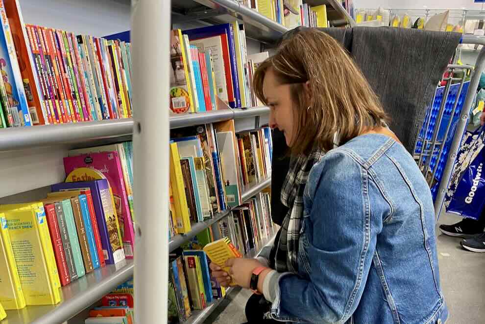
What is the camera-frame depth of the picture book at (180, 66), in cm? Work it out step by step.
Edges: (171, 30), (184, 113)
Physical size parallel to the image plane ~ 30.5 cm
Size in the image = sqrt((184 - 171)**2 + (113 - 30)**2) = 84 px
Focal length ~ 350 px
Distance from the camera = focal length * physical size / size in the image = 350 * 30.5 / 84 = 127.1 cm
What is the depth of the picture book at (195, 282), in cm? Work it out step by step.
Edges: (191, 255), (200, 309)
Physical size parallel to the image plane ~ 23.1 cm
Size in the image = sqrt((200 - 191)**2 + (309 - 255)**2) = 55 px
Distance from the camera = focal length * physical size / size in the image = 350 * 23.1 / 55 = 147.0 cm
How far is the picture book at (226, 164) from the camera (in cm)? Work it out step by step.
Edges: (224, 131), (236, 205)
Physical size parallel to the image plane ~ 33.5 cm
Size in the image = sqrt((236 - 224)**2 + (205 - 131)**2) = 75 px
Distance from the camera = focal length * physical size / size in the image = 350 * 33.5 / 75 = 156.3 cm
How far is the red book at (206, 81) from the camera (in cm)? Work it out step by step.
Edges: (201, 52), (208, 110)
Physical size parallel to the image plane ~ 24.0 cm
Size in the image = sqrt((208 - 201)**2 + (110 - 52)**2) = 58 px
Distance from the camera = focal length * physical size / size in the image = 350 * 24.0 / 58 = 144.8 cm
